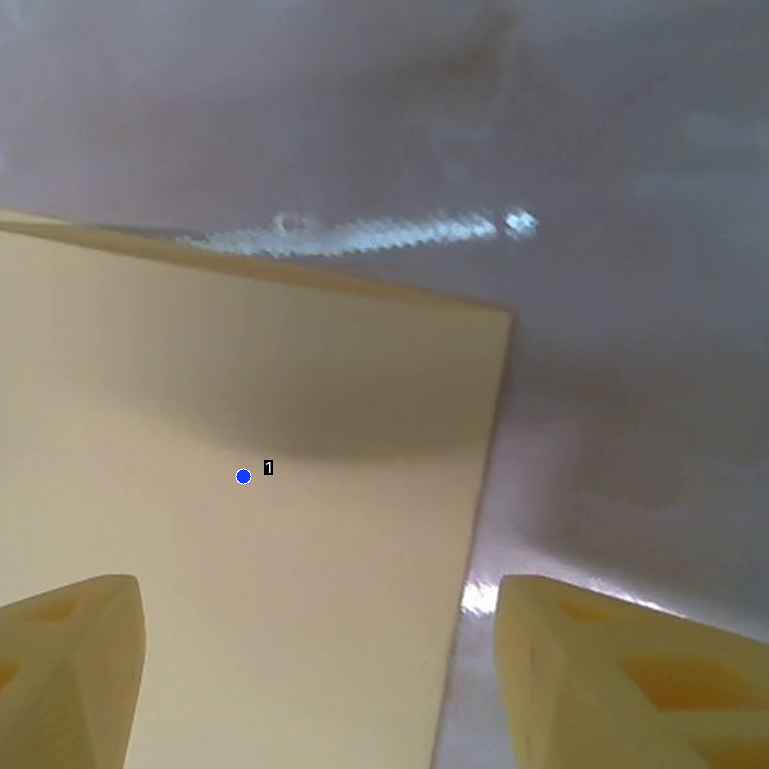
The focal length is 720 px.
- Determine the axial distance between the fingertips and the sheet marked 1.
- 2.6 cm.
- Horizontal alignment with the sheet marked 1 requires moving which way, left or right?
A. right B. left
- B
